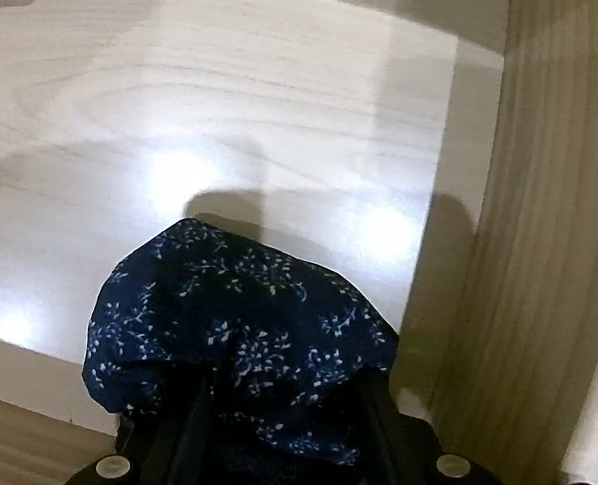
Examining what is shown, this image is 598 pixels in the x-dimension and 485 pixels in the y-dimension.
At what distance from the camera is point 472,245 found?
6.38 inches

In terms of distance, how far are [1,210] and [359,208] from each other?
0.13 m

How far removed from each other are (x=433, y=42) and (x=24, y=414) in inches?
8.49

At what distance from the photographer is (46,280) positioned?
5.73 inches

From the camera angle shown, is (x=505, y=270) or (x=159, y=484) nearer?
(x=159, y=484)

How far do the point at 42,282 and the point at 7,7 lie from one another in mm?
110

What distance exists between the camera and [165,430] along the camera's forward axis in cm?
8.1

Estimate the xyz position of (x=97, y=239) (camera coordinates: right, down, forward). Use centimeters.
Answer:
(-7.0, -0.2, 14.6)

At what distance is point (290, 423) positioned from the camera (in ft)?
0.34

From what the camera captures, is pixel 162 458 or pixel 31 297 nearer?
pixel 162 458

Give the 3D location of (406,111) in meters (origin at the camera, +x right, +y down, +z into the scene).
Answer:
(0.039, -0.047, 0.155)

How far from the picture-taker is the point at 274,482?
0.359ft

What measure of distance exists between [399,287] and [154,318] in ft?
0.31

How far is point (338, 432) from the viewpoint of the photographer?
0.11 m

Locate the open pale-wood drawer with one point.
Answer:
[565,134]

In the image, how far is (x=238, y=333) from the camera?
100mm

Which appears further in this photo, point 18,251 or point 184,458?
point 18,251

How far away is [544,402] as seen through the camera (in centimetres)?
9.7
